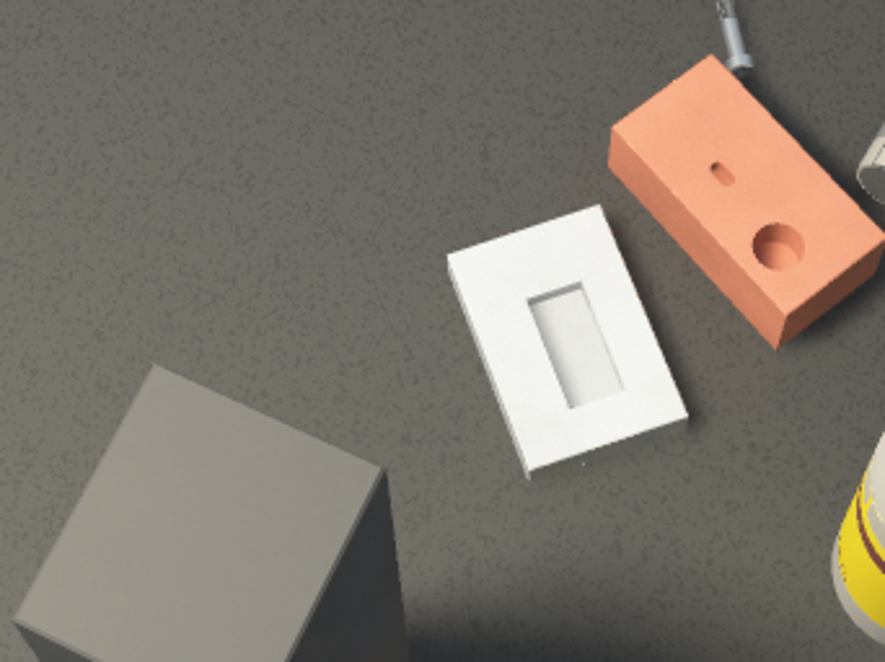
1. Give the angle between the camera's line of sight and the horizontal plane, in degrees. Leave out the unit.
69
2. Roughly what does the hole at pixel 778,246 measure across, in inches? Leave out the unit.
0.6
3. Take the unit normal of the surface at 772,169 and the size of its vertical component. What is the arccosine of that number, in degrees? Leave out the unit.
0
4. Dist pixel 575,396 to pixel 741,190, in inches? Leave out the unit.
3.2
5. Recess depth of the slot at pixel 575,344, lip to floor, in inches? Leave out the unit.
0.3
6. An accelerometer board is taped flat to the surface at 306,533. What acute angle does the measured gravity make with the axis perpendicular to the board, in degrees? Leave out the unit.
0
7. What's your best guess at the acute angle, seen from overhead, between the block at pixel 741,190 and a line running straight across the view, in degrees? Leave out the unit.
52
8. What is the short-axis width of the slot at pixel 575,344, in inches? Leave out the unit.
0.7
